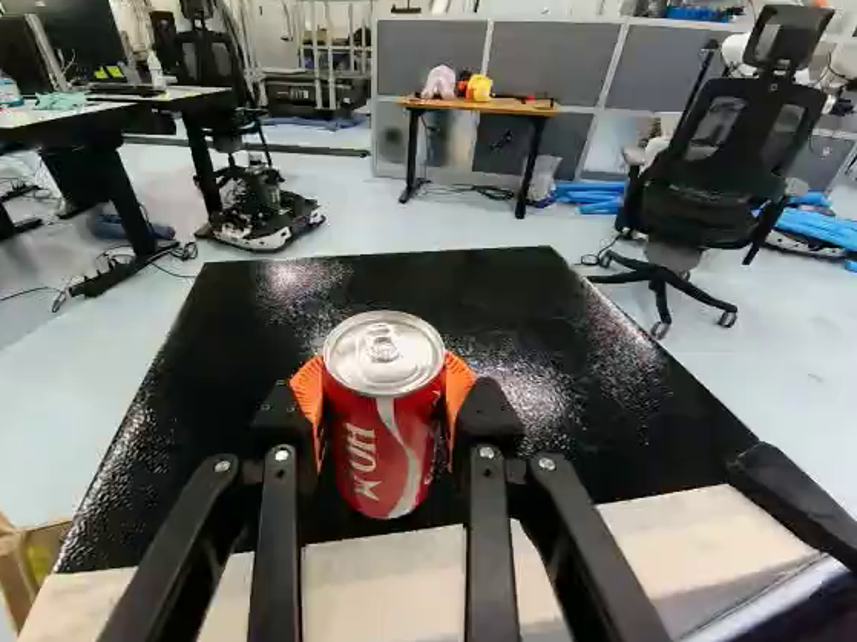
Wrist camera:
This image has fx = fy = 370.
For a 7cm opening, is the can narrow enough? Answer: yes
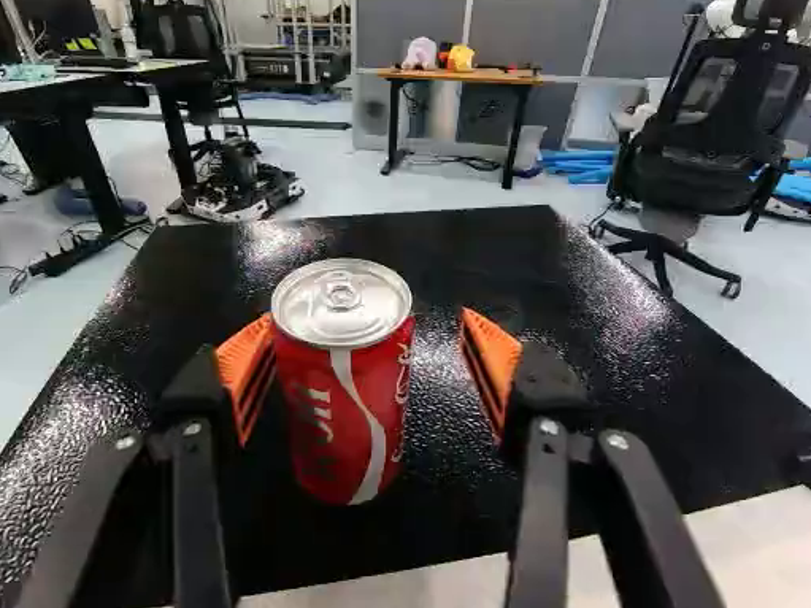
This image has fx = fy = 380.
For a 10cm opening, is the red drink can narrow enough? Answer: yes
